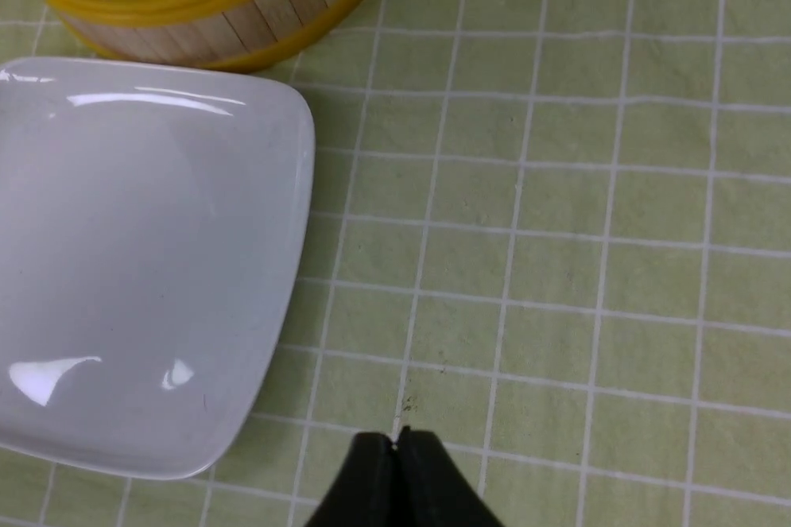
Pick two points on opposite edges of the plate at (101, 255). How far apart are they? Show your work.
True span ~ 23.6 cm
Edges: (52, 460), (157, 66)
Span in the image = sqrt((157 - 52)**2 + (460 - 66)**2) = 408 px
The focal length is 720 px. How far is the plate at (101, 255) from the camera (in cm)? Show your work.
Depth = focal length * true span / span in the image = 720 * 23.6 / 408 = 41.6 cm
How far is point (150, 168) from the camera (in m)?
0.435
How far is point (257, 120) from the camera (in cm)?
42.0
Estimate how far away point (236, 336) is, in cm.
39.6
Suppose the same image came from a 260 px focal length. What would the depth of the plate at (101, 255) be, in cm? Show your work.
Depth = focal length * true span / span in the image = 260 * 23.6 / 408 = 15.0 cm
